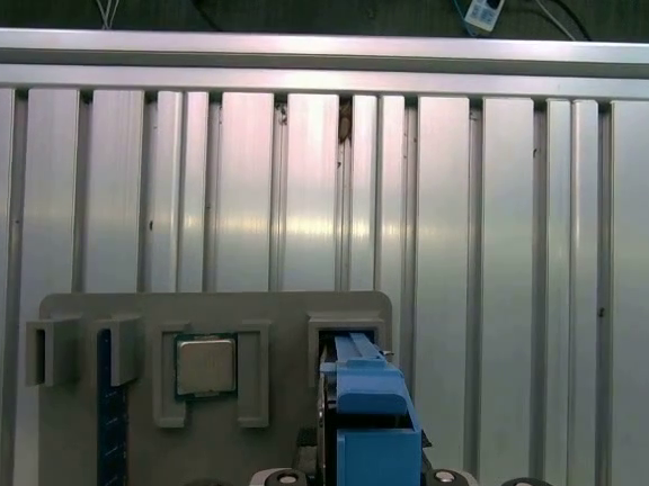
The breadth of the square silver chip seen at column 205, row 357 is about 3.2 cm.
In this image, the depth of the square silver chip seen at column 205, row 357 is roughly 25.0 cm.
